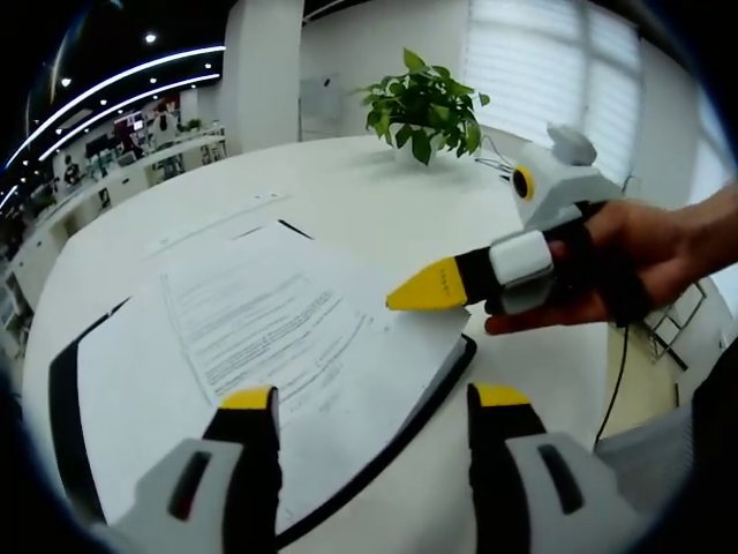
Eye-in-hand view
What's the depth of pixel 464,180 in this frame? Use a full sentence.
Pixel 464,180 has a depth from the camera of 61.5 cm.
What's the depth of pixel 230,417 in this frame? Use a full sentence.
Pixel 230,417 has a depth from the camera of 6.7 cm.
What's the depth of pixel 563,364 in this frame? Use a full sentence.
Pixel 563,364 has a depth from the camera of 18.0 cm.
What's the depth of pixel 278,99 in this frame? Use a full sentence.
Pixel 278,99 has a depth from the camera of 203.9 cm.
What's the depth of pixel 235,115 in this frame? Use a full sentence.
Pixel 235,115 has a depth from the camera of 184.8 cm.
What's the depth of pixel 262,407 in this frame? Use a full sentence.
Pixel 262,407 has a depth from the camera of 7.8 cm.
